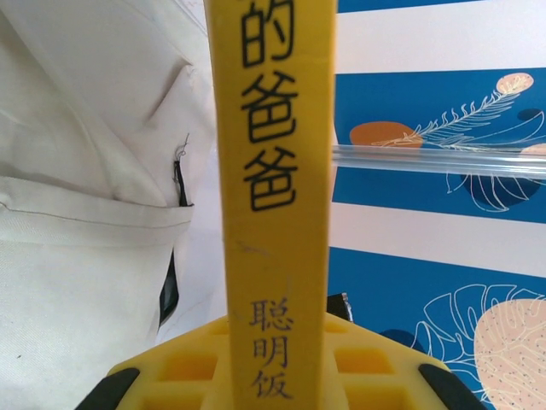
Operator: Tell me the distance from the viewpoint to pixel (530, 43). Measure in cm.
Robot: That's 45.9cm.
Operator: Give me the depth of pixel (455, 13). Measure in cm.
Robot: About 44.3cm from the camera.
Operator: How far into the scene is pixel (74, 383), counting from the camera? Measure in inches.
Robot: Roughly 11.0in from the viewpoint.
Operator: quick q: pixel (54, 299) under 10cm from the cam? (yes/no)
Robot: no
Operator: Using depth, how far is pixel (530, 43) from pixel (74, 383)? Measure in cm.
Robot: My estimate is 66.6cm.
